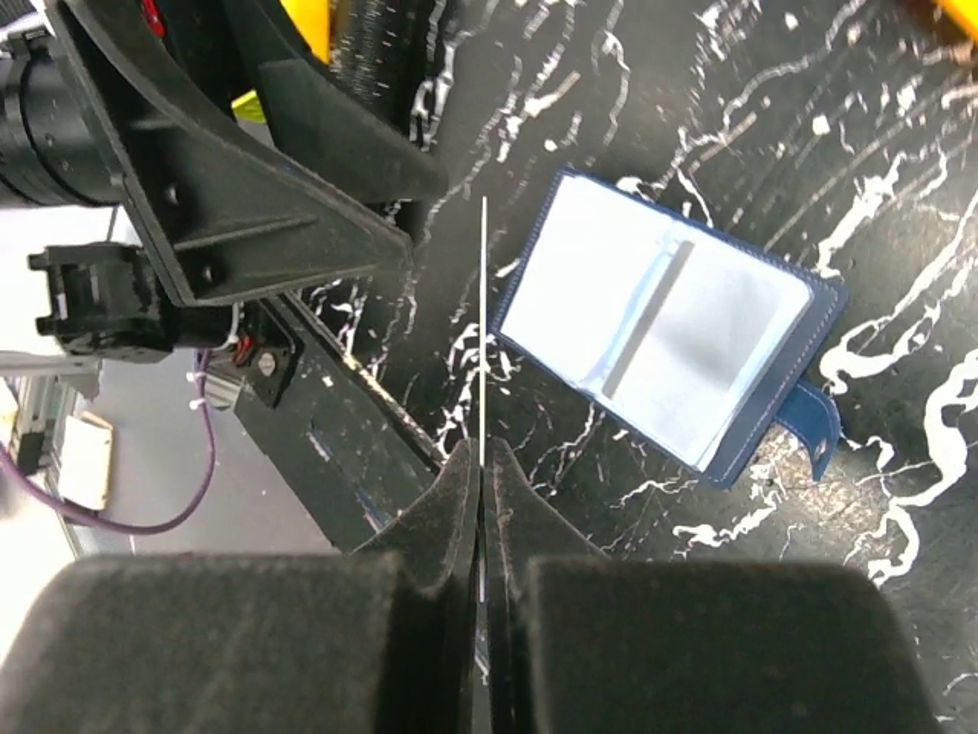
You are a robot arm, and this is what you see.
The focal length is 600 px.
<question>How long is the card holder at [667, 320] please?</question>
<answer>17.5 cm.</answer>
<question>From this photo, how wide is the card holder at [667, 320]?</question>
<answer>9.9 cm.</answer>
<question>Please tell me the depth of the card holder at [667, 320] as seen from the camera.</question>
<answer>28.3 cm.</answer>
